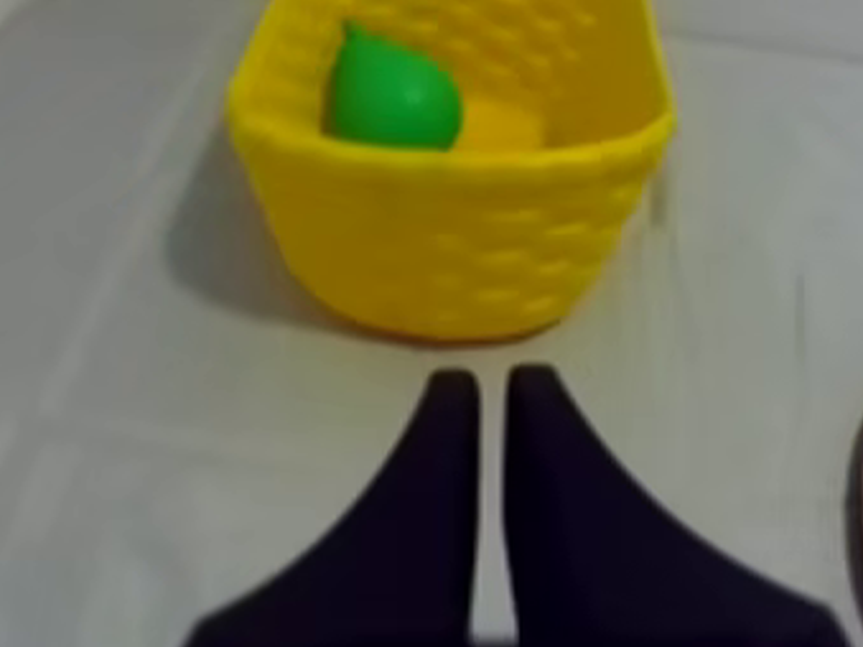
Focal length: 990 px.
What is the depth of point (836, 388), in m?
0.456
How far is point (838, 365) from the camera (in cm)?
46.9
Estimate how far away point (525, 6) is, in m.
0.565
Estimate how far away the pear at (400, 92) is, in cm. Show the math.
Physical size: about 7.4 cm
Edges: (331, 76), (462, 108)
Apparent size = sqrt((462 - 331)^2 + (108 - 76)^2) = 135 px
Depth = focal length * physical size / apparent size = 990 * 7.4 / 135 = 54.3 cm
